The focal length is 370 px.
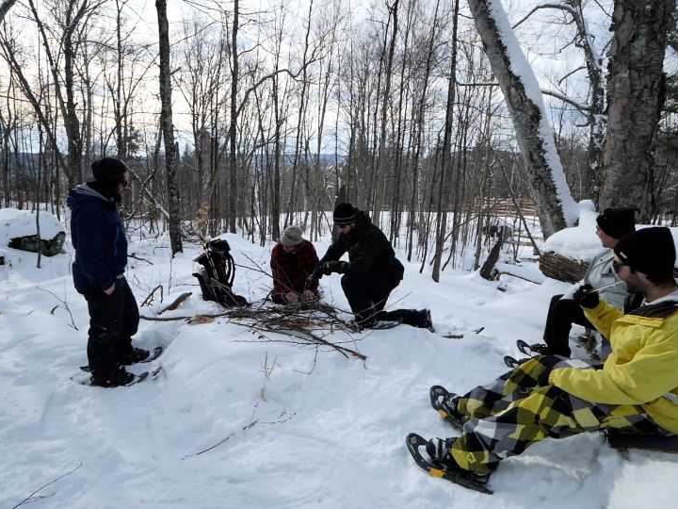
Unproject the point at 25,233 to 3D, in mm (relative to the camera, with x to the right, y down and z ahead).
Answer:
(-8945, -604, 10180)

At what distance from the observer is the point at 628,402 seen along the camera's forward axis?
1.76m

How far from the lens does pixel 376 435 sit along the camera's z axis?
93.6 inches

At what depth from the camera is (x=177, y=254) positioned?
29.5 feet

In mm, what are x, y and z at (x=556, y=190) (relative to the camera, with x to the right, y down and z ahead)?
(2420, -713, 4209)

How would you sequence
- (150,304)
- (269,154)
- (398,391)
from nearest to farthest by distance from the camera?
1. (398,391)
2. (150,304)
3. (269,154)

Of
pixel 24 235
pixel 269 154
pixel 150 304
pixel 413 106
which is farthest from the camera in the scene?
pixel 269 154

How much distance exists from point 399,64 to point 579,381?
13.8 m

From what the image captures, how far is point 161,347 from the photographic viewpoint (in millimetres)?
3602

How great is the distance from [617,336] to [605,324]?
58cm

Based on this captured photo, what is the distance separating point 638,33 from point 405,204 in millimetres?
23481

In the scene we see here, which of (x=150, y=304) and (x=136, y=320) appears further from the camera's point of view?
(x=150, y=304)

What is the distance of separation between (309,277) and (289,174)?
148 feet

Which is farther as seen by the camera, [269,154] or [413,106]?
[269,154]

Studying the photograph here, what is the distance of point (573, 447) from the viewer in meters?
2.20

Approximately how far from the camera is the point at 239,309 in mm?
3863

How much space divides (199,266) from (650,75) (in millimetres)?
6426

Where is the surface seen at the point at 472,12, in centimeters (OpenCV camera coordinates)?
(152, -278, 428)

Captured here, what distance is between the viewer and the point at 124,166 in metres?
2.92

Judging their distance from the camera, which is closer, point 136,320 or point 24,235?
point 136,320

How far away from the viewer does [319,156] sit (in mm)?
19942

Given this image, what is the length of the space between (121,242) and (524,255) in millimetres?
19302

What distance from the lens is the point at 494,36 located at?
414 centimetres
